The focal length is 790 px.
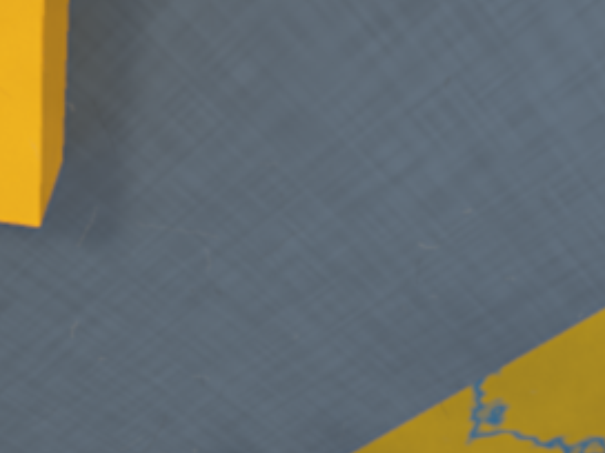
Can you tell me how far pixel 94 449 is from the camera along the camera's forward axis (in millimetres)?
249

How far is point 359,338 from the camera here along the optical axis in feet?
0.754

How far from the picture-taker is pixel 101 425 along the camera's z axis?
0.797 feet

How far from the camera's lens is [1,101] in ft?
0.490

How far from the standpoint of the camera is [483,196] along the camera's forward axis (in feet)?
0.676

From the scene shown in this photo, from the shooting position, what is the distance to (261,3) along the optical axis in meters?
0.174

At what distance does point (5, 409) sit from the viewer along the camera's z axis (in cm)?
23.6

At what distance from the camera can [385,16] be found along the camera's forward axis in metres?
0.178
